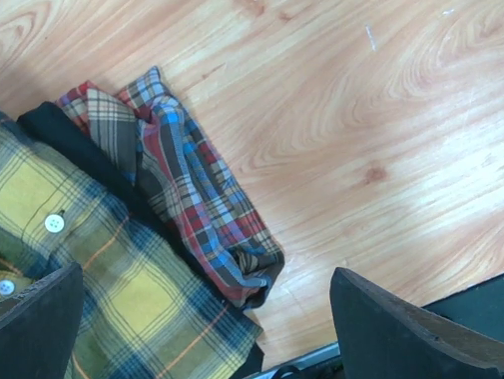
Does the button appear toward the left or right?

left

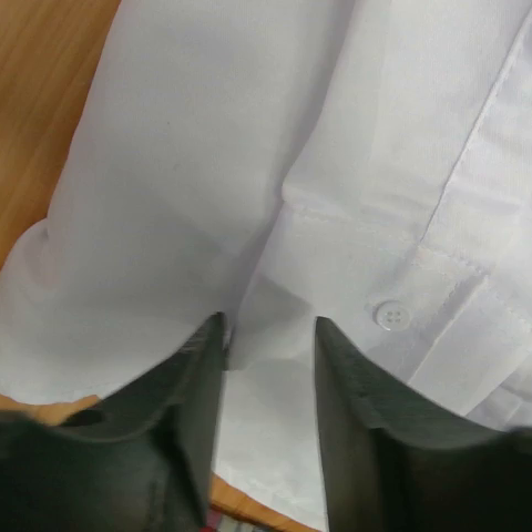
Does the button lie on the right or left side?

right

